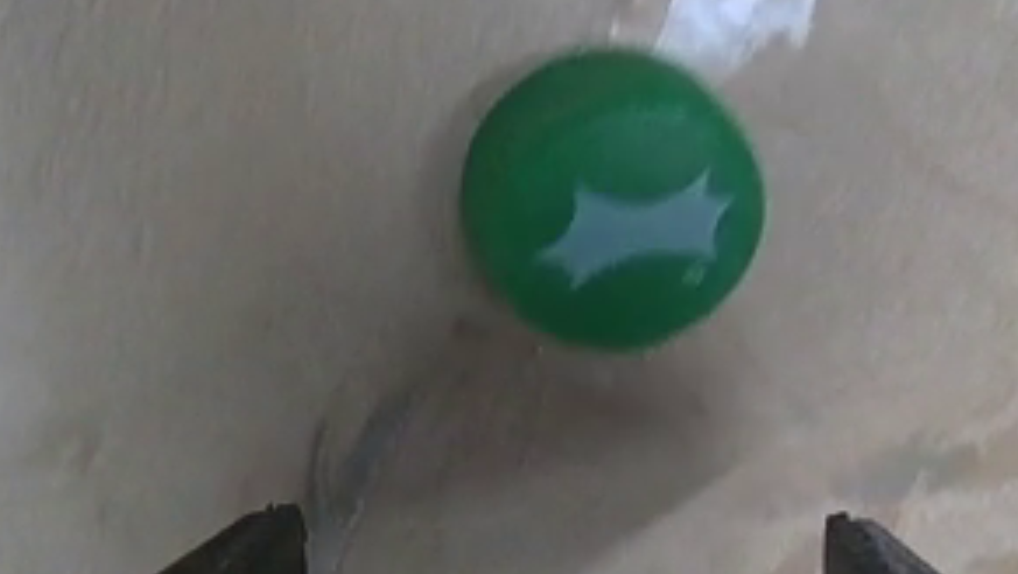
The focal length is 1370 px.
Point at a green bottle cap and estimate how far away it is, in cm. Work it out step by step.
Position in the image: (617, 197)
Endpoints: (504, 93), (714, 303)
Size in pixels = √((714 - 504)² + (303 - 93)²) = 297 px
Physical size ≈ 3.0 cm
Distance = focal length × physical size / size in pixels = 1370 × 3.0 / 297 = 13.8 cm
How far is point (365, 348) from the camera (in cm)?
14.6
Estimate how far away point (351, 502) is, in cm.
15.5
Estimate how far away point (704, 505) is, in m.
0.171
